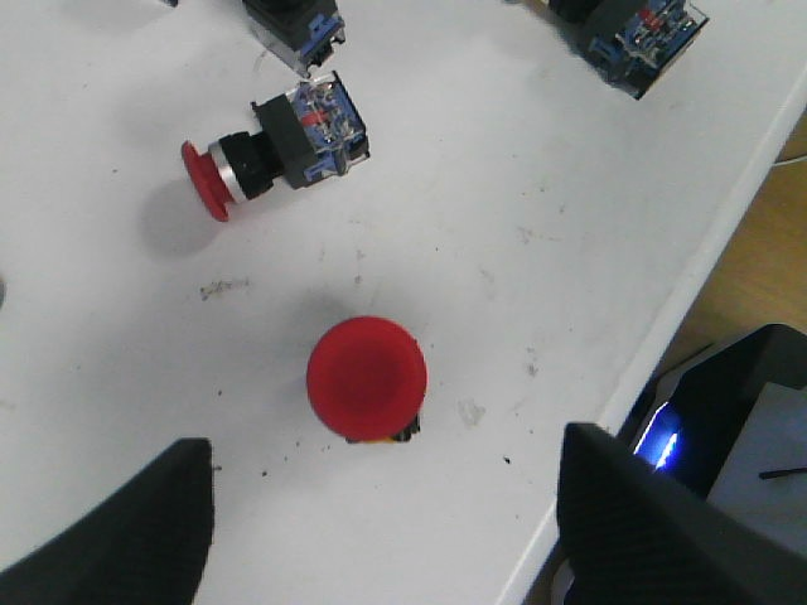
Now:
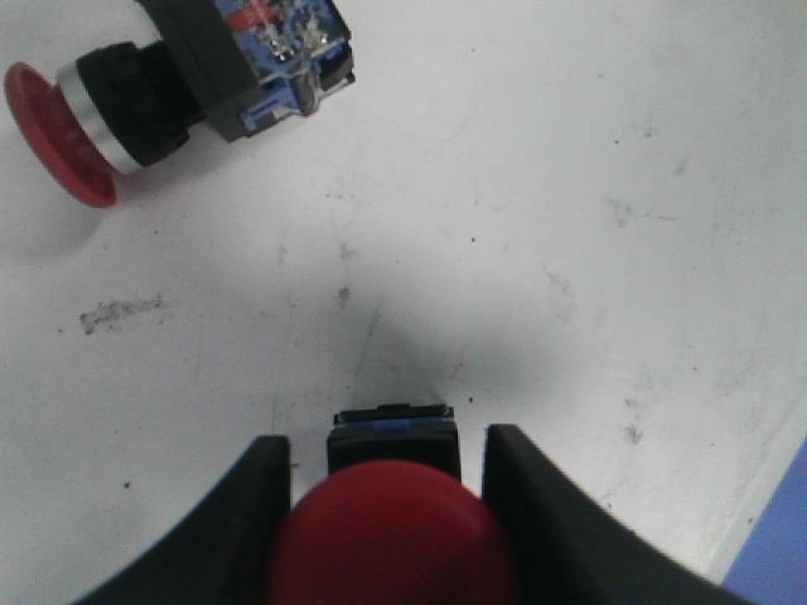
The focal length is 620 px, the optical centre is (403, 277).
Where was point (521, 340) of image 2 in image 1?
[464, 310]
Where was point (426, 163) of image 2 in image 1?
[410, 203]
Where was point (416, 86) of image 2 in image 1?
[405, 160]
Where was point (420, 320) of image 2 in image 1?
[403, 297]
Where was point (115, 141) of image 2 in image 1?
[236, 184]
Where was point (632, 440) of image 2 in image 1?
[531, 373]
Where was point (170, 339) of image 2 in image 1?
[252, 304]
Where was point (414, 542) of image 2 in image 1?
[377, 338]
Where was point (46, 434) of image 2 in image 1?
[174, 358]
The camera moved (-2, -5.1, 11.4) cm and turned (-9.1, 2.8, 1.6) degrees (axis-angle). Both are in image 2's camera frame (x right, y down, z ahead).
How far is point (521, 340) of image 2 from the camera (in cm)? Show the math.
Same point in image 1: (464, 310)
Lens distortion: small
With the camera's turn undone = (464, 310) rotated by (9.1, -2.8, -1.6) degrees = (433, 210)
Parallax in y = 210 - 340 = -130 px
Pixels from centre = 210 - 277 = -67 px
Depth = (focal length * move down - pixels from centre * move ahead) / parallax = (620 * (-5.1) - (-67) * 11.4) / (-130) = (-3162 - (-763.8)) / (-130) = -2398.2 / (-130) = 18.4 cm
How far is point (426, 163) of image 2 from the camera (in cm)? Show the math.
Same point in image 1: (410, 203)
Lens distortion: small
With the camera's turn undone = (410, 203) rotated by (9.1, -2.8, -1.6) degrees = (376, 100)
Parallax in y = 100 - 163 = -63 px
Pixels from centre = 100 - 277 = -177 px
Depth = (focal length * move down - pixels from centre * move ahead) / parallax = (620 * (-5.1) - (-177) * 11.4) / (-63) = (-3162 - (-2017.8)) / (-63) = -1144.2 / (-63) = 18.2 cm
